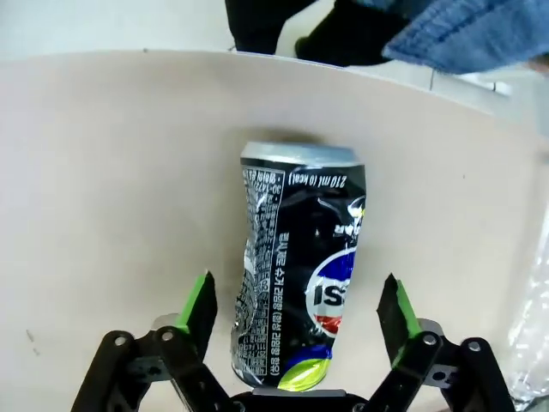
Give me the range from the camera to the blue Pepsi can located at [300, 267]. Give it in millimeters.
122 millimeters
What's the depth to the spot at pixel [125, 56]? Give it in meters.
0.128 meters
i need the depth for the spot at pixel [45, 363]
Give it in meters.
0.158 meters
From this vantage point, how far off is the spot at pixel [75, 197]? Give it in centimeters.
14.0 centimeters
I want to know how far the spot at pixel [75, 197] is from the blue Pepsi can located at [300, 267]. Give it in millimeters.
120 millimeters
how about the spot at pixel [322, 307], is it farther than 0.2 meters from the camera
no
